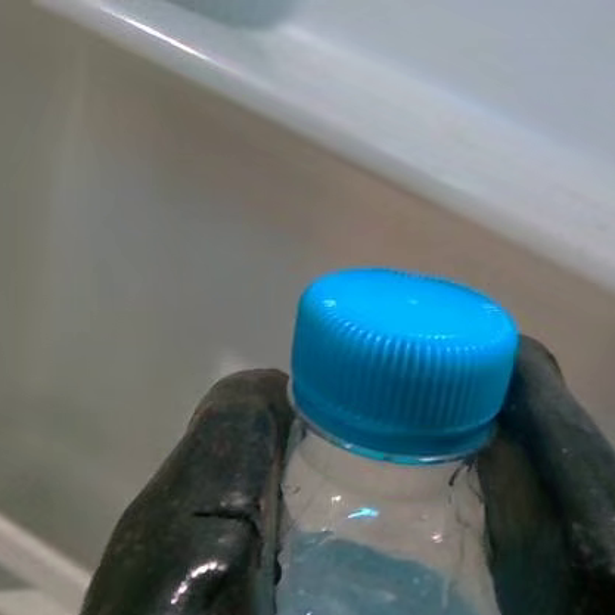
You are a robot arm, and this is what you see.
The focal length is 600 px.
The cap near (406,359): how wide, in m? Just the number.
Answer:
0.028
